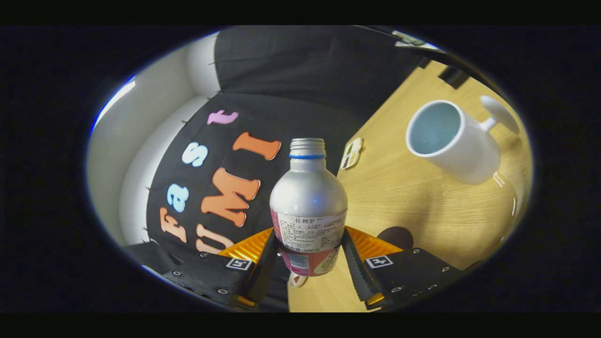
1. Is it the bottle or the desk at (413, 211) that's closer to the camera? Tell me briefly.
Closer: the bottle
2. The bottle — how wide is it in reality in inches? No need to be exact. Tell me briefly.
Probably around 2 in.
